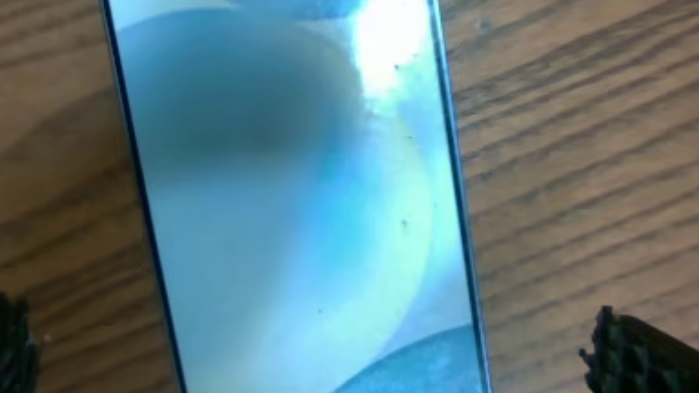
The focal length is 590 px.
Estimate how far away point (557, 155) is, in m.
0.150
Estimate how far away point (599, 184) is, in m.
0.151
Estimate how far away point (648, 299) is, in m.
0.155
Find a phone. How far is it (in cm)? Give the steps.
Location: (273, 28)
Opposite edges: (145, 220), (461, 177)
Size in pixels = sqrt((461 - 145)**2 + (220 - 177)**2) = 319 px
True size ~ 7.5 cm
Depth = focal length * true size / size in pixels = 590 * 7.5 / 319 = 13.9 cm
